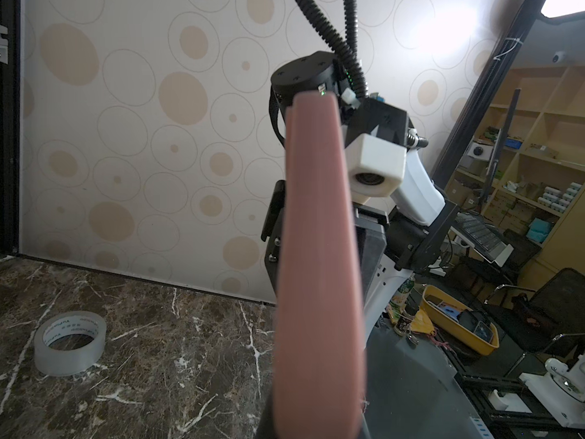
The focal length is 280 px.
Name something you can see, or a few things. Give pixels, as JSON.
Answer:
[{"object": "pink case", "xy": [318, 270]}]

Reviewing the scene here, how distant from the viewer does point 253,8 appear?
1.939 feet

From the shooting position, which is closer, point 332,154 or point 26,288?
point 332,154

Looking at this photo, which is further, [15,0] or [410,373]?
[410,373]

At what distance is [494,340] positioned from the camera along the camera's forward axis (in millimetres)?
1191

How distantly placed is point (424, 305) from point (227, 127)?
3.653 ft

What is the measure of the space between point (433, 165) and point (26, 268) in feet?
3.381

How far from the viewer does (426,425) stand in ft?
2.070

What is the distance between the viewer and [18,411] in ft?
1.409

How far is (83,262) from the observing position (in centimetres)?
77.0

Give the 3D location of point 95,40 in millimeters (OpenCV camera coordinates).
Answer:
(-400, -342, 588)

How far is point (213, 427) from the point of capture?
1.606ft

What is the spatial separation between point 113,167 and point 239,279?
16.69 inches

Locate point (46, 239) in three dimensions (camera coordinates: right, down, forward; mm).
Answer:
(-617, 46, 735)

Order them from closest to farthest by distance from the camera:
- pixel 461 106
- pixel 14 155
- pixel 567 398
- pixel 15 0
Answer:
pixel 15 0, pixel 14 155, pixel 461 106, pixel 567 398

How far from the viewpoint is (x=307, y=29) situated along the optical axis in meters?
0.617

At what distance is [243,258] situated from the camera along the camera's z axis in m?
0.823

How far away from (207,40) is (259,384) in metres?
0.694
